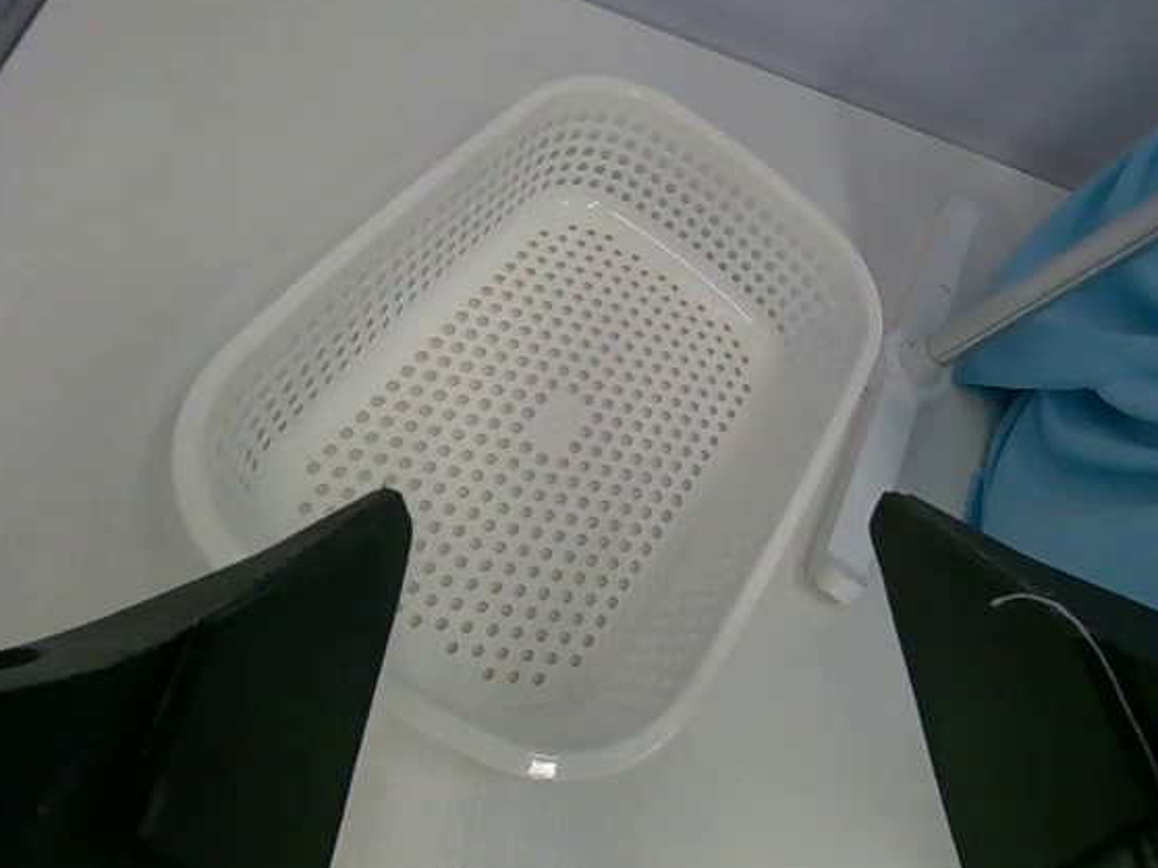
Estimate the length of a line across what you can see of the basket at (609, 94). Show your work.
Physical size ≈ 23.8 cm
Edges: (339, 245), (760, 576)
Size in the image = √((760 − 339)² + (576 − 245)²) = 536 px
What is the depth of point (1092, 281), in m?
0.443
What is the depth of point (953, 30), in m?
0.649
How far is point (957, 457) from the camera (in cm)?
56.1
